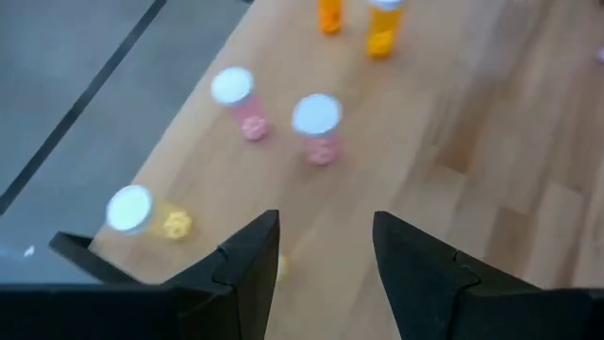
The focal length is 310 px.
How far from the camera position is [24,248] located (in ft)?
4.23

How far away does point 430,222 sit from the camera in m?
0.35

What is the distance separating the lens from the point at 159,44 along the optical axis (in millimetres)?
1566

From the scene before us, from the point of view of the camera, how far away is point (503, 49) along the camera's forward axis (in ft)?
1.36

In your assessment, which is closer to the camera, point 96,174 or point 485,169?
point 485,169

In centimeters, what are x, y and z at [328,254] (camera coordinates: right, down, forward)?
(1.7, 5.6, 21.0)

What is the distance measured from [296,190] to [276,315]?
0.09 m

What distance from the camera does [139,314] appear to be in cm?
3.4

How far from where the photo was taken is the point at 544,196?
345 millimetres

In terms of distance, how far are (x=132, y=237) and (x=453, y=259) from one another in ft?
0.76

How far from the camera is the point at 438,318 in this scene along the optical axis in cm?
6.7

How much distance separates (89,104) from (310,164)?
1679 millimetres

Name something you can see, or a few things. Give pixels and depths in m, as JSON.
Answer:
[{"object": "yellow bottle", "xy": [132, 210], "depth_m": 0.171}]

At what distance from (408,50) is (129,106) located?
1.54 metres

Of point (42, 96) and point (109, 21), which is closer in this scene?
point (42, 96)

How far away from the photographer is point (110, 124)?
144.2 cm

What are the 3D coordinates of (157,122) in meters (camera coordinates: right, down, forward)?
(-0.682, -0.234, 1.413)

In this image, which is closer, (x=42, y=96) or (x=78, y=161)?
(x=78, y=161)
